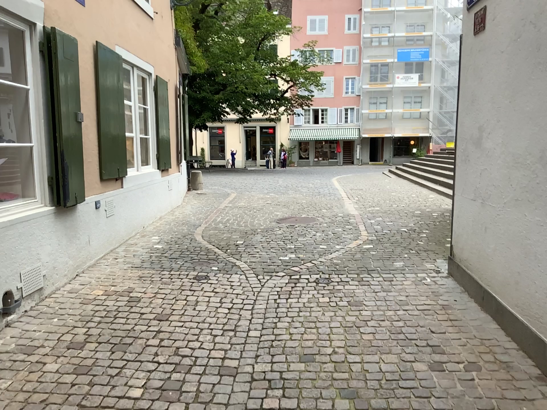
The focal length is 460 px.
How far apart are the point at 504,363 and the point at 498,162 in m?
1.42

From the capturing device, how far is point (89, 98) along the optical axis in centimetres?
463

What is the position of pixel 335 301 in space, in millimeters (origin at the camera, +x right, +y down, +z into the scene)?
(572, 826, 3916)

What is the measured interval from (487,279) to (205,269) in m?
2.71

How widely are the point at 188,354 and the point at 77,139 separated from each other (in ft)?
7.56

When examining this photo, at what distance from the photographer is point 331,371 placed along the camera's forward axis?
8.96ft

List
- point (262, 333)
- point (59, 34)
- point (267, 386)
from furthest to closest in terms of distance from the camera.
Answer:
1. point (59, 34)
2. point (262, 333)
3. point (267, 386)

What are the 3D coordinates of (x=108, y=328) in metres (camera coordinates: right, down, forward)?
(-1.17, 0.90, 3.32)

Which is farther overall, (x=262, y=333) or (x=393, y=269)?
(x=393, y=269)

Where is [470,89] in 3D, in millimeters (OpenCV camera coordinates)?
(1687, -970, 3818)

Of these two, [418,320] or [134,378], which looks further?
[418,320]

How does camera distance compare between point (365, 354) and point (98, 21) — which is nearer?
point (365, 354)

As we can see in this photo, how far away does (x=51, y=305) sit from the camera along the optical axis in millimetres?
3717

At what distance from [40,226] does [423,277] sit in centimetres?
350

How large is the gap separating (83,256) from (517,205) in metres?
3.72

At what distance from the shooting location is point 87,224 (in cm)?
450

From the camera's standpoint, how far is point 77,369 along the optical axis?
275 centimetres

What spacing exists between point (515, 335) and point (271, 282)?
2.20 metres

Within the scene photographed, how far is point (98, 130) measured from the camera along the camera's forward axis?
4.90 meters

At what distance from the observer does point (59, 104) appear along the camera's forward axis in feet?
12.7

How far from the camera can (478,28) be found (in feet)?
12.0

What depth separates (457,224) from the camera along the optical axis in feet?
13.2

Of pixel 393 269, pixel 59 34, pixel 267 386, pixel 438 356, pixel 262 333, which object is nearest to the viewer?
pixel 267 386
